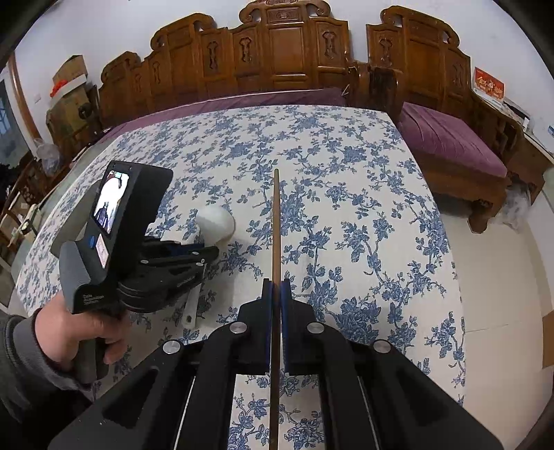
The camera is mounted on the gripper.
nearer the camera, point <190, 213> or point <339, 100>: Point <190, 213>.
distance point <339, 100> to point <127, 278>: 1.060 m.
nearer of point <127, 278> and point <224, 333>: Point <224, 333>.
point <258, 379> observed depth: 0.170 m.
